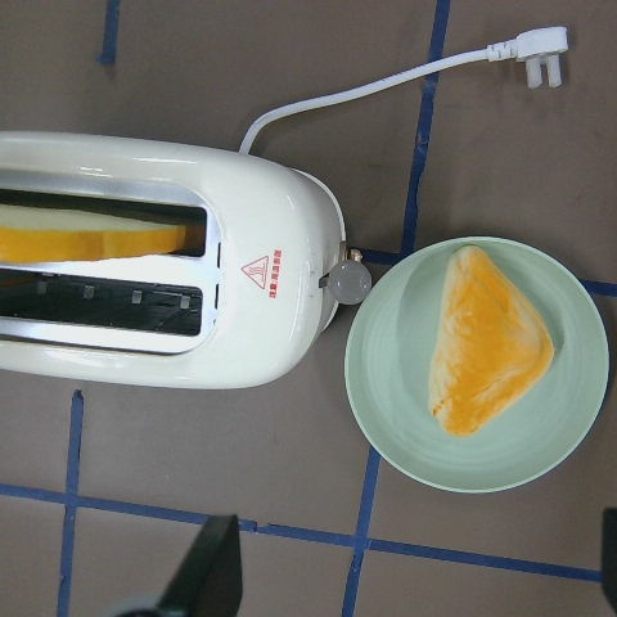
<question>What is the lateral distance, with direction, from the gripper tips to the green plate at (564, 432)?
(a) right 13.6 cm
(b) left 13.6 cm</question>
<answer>(a) right 13.6 cm</answer>
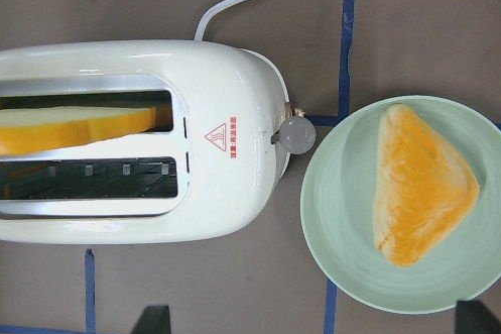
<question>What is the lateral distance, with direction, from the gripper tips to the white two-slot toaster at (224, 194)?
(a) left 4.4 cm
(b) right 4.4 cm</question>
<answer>(a) left 4.4 cm</answer>
